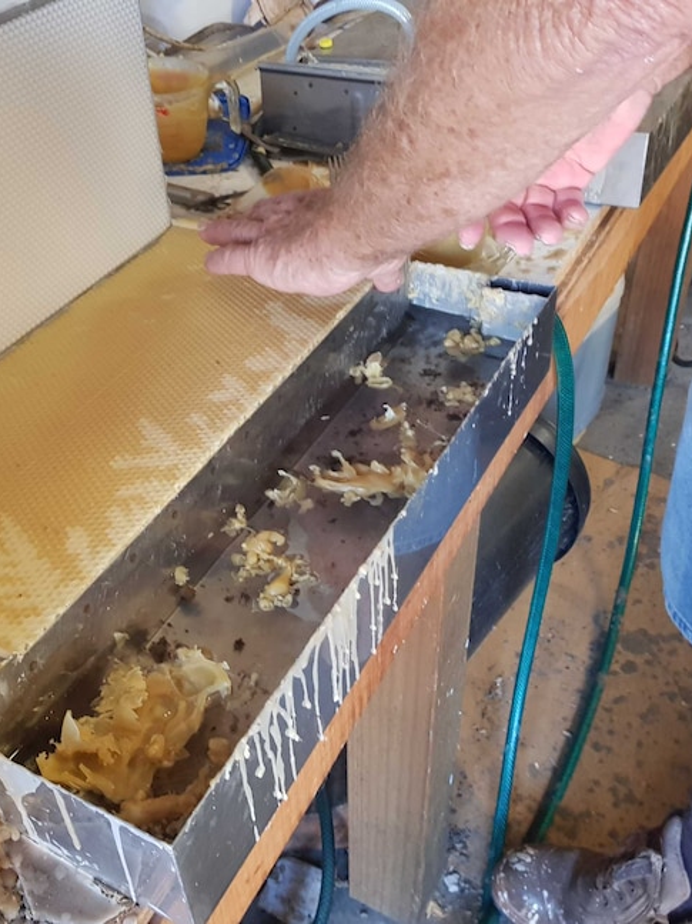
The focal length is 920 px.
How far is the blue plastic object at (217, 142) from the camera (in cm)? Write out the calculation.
Opposite edges: (244, 95), (189, 175)
Actual span: about 12.2 cm
Span in pixels = sqrt((244 - 189)^2 + (175 - 95)^2) = 97 px
Depth = focal length * actual span / span in pixels = 920 * 12.2 / 97 = 115.7 cm
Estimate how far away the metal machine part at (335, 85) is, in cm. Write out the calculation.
Opposite edges: (368, 0), (280, 149)
Actual span: about 20.9 cm
Span in pixels = sqrt((368 - 280)^2 + (149 - 0)^2) = 173 px
Depth = focal length * actual span / span in pixels = 920 * 20.9 / 173 = 111.1 cm
